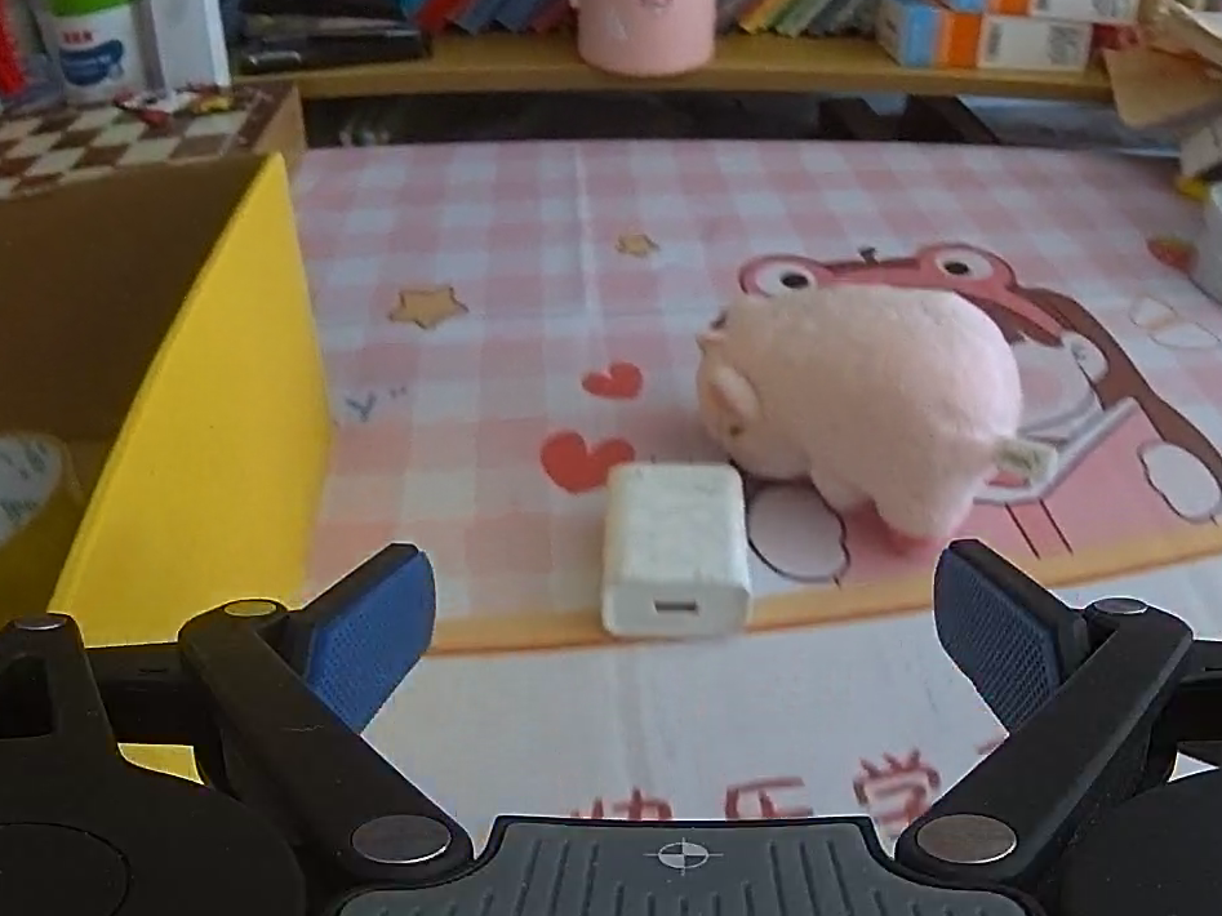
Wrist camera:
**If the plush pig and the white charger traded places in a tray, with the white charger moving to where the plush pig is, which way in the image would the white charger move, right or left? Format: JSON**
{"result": "right"}

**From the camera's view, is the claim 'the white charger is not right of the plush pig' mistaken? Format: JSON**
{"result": "no"}

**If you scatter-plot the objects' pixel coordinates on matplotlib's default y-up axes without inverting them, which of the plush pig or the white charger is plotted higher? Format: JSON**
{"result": "the white charger"}

